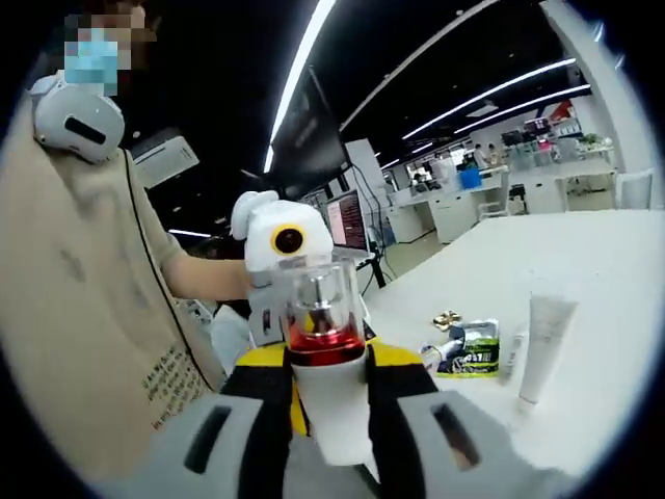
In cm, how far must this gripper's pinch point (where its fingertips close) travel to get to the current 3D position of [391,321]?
47.5

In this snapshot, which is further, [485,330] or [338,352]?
[485,330]

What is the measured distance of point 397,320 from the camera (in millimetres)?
548

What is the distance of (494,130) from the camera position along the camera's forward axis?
12.022ft

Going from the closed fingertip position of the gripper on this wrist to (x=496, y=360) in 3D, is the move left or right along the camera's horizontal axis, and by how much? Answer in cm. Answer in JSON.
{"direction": "right", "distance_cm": 27.5}

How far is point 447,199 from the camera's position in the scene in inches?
101.96

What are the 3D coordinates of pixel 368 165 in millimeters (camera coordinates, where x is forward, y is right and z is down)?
(4673, 846, -1873)

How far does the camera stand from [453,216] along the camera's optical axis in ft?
8.491

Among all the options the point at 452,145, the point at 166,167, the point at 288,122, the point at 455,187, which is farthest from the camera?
the point at 452,145

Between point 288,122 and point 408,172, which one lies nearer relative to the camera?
point 288,122

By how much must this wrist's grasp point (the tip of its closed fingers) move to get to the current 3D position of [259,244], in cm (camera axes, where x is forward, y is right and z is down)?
(3.7, -6.7, -5.8)

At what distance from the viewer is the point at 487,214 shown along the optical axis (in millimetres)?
2048

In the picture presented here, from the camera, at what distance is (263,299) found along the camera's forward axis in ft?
0.573

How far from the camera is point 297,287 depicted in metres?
0.090

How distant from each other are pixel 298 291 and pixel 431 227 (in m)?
4.184

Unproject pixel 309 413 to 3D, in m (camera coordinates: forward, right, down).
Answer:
(0.091, -0.012, 0.088)

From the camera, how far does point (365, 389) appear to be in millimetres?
91

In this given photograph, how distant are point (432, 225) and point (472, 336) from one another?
3816 millimetres

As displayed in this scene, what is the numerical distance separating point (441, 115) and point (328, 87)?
2.963m

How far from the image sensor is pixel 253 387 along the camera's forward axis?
0.064m

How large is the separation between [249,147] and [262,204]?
3.657 meters

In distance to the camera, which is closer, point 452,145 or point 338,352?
point 338,352

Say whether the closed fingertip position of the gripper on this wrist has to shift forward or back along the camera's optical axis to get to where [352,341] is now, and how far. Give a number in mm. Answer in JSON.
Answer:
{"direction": "back", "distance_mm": 36}

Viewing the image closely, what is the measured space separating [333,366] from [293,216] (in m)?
0.112

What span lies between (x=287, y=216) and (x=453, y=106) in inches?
212.08

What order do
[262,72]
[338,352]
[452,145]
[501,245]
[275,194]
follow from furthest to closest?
[452,145], [262,72], [501,245], [275,194], [338,352]

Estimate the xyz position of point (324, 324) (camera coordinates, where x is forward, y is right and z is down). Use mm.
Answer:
(90, -3, 33)
